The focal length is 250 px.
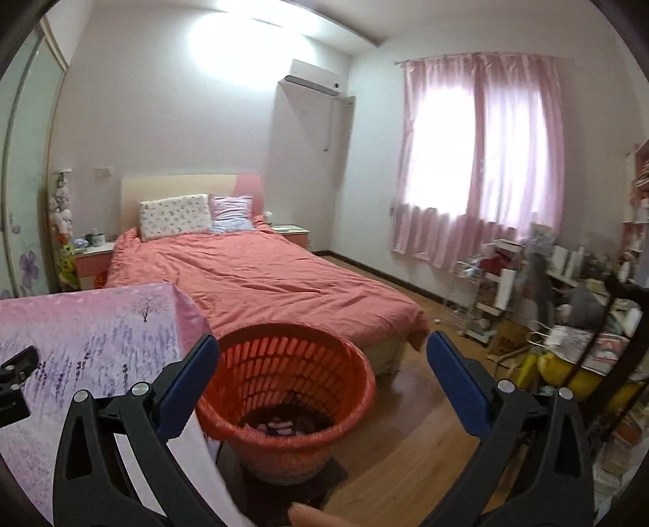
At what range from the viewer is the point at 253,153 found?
240.4cm

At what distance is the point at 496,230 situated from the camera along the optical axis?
177.0 centimetres

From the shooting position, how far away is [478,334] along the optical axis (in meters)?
1.652

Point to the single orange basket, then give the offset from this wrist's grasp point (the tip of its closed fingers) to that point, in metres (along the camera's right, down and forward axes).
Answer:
[284, 389], offset (-0.091, 0.247, 0.378)

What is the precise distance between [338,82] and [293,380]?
3.399 m

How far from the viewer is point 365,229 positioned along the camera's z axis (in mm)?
3015

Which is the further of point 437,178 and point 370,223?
point 370,223

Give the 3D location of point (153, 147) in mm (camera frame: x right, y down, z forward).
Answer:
(-1577, -1073, 1721)

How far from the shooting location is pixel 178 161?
193.3cm

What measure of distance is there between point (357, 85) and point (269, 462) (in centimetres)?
369.2

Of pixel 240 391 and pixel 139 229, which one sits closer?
pixel 240 391

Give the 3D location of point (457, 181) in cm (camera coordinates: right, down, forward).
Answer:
(123.9, -76.6, 201.3)

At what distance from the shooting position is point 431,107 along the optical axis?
2.042m

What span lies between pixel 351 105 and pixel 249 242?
238.1 cm

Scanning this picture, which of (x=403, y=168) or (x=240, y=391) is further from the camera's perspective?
(x=403, y=168)

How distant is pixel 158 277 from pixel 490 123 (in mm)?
2799

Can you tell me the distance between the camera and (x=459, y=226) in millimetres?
2015

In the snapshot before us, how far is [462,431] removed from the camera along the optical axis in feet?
2.874

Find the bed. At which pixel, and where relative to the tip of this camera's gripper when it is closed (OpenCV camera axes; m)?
(260, 280), offset (-0.344, 0.052, 1.172)
